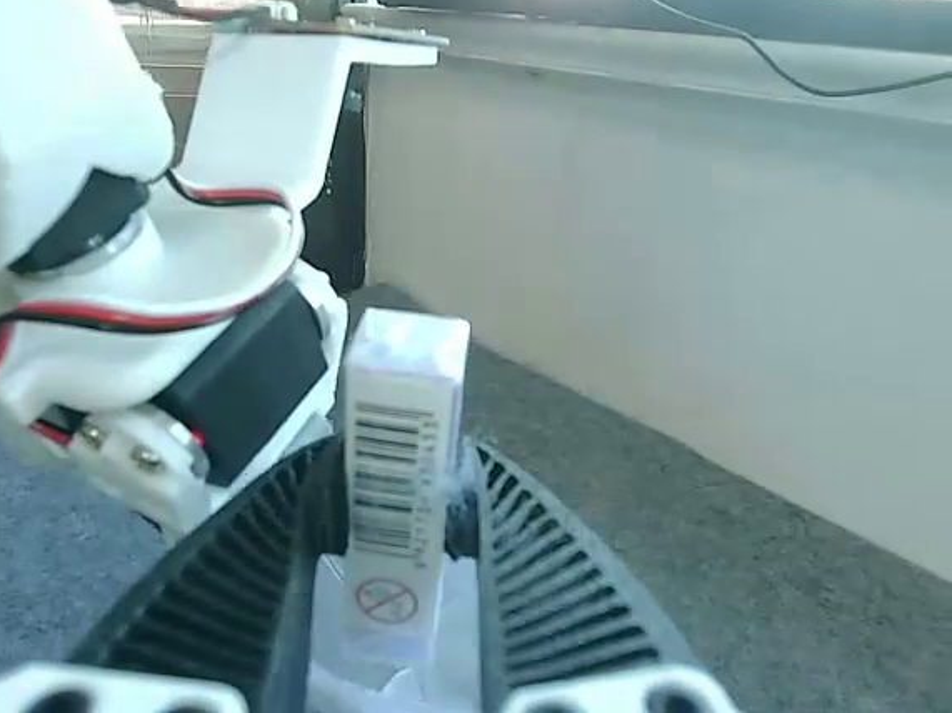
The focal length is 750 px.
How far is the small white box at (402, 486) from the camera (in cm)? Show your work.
Actual span ≈ 1.5 cm
Endpoints: (348, 482), (446, 491)
Apparent span = √((446 − 348)² + (491 − 482)²) = 98 px
Distance from the camera = focal length × actual span / apparent span = 750 × 1.5 / 98 = 11.5 cm
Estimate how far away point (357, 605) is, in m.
0.127
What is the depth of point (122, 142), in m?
0.103
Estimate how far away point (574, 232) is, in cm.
55.7
